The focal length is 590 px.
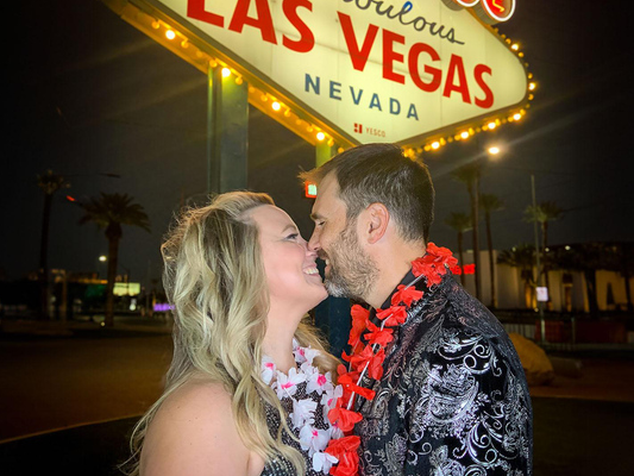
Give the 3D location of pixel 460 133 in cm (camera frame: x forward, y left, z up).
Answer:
(750, -185, 134)

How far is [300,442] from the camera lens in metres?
2.52

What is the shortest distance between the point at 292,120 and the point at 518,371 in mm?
4893

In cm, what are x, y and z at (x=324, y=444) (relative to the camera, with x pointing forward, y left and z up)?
(258, -3, -89)

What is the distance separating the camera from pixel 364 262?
2.45 meters

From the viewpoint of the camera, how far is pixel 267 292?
284 centimetres

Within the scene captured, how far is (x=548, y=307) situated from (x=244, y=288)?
71.8 m

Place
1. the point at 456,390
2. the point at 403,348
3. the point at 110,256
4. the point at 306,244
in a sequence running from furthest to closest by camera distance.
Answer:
the point at 110,256 → the point at 306,244 → the point at 403,348 → the point at 456,390

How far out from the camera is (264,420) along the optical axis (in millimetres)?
2355

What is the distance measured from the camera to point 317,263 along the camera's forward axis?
10.9ft

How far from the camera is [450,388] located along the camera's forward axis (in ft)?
5.95

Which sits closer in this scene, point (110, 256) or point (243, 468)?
point (243, 468)

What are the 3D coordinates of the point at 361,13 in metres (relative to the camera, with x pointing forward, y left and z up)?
(6.76, -0.51, 2.60)

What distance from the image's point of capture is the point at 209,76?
5.71m

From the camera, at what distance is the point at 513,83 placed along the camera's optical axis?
7965 millimetres

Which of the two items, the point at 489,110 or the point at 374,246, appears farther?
the point at 489,110

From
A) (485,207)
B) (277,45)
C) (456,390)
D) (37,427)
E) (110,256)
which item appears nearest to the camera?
(456,390)

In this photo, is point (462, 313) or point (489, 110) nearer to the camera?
point (462, 313)

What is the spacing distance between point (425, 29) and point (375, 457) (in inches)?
251

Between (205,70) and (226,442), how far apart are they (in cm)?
455

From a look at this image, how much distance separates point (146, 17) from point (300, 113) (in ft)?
5.84

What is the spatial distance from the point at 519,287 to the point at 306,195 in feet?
228

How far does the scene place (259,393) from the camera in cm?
255
